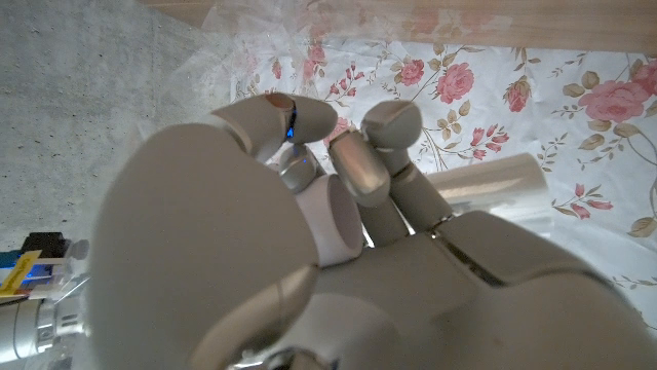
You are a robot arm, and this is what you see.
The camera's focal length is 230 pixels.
- How far does pixel 491,53 lie from the point of view of this shot? Give it in metres. Number only.
= 0.387
- How far into the scene is pixel 60,184, counting from the camera? Give it in metres. Number only.
= 0.620
- What's the depth to pixel 570,39? Give it in metres. Number only.
= 0.309
- Which of the two, pixel 167,105 or pixel 556,40, is further from the camera?
= pixel 167,105
- Compute the depth of pixel 435,91 in camera coordinates. Give it in metres. Number only.
= 0.449
- camera to pixel 332,39 distance pls
Give it in metres. Number only.
= 0.562
- Work out how far pixel 332,39 is from pixel 491,53. Give it in metres. Number only.
= 0.341
